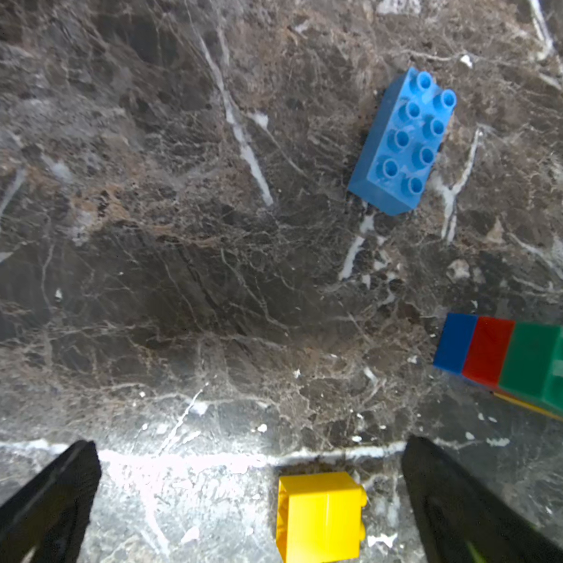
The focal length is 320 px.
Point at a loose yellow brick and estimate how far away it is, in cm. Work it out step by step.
Location: (320, 516)
Edge pixels: (277, 517), (361, 517)
Apparent size = 361 - 277 = 84 px
Actual size ≈ 4.1 cm
Distance from the camera = focal length · actual size / apparent size = 320 · 4.1 / 84 = 15.6 cm
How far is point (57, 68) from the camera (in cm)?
14.4
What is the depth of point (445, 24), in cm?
19.4
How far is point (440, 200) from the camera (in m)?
0.190
